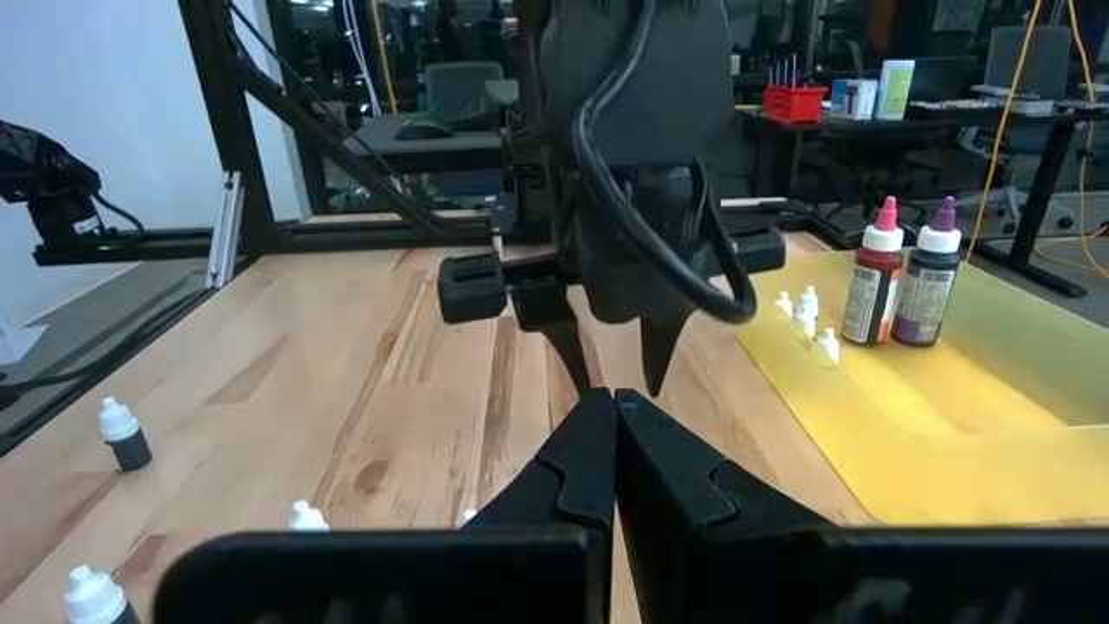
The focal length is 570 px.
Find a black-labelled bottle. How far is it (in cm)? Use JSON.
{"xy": [122, 432], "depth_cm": 32.7}
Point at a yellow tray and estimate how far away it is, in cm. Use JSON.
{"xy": [945, 456], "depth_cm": 27.1}
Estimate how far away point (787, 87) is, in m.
2.320
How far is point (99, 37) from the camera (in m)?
2.210
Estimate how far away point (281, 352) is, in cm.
46.0
